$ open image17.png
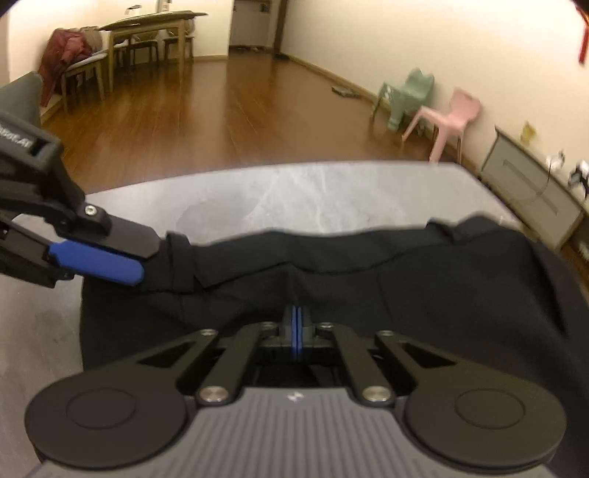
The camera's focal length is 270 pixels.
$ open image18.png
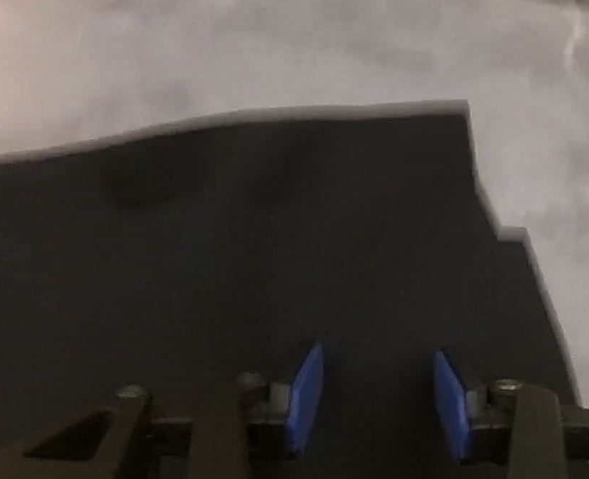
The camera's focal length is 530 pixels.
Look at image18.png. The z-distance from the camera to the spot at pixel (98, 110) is 0.26 m.
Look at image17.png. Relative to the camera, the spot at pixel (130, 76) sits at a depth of 2.71 m.
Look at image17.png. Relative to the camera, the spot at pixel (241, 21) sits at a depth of 3.36 m.
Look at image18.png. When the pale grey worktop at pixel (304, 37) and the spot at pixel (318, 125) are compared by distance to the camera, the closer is the spot at pixel (318, 125).
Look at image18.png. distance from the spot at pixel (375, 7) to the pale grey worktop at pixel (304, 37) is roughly 0.06 m
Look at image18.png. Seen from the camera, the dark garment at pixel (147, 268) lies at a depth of 0.19 m.
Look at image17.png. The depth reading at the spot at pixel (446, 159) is 1.70 m.
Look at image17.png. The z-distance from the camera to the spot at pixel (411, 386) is 0.06 m.
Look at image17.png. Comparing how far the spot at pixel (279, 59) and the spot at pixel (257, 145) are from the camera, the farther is the spot at pixel (279, 59).
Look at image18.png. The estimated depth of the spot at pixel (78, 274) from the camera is 0.19 m.
